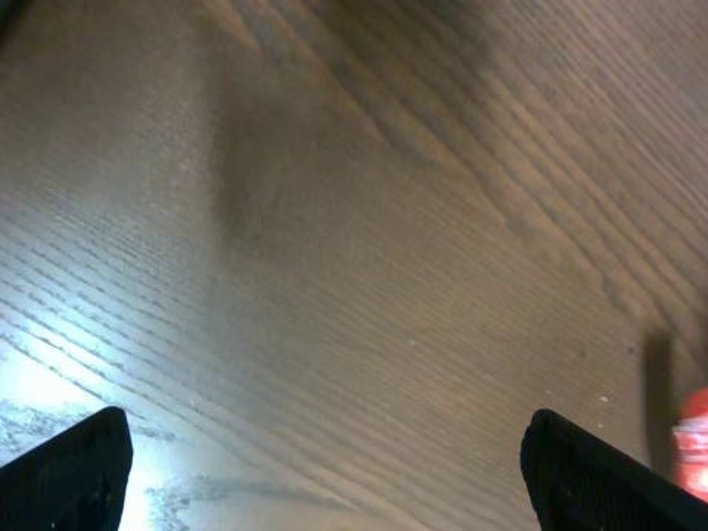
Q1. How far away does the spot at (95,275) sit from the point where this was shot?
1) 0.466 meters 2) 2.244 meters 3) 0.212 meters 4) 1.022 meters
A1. 3

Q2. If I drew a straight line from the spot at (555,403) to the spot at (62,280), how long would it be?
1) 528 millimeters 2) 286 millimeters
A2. 2

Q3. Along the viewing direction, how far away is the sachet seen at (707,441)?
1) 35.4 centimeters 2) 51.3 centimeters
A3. 1

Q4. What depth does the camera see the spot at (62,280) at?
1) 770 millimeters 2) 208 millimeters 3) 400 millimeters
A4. 2

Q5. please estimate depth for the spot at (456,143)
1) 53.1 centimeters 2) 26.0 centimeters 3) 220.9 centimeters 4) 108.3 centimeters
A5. 2

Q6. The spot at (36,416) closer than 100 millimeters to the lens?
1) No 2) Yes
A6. 1

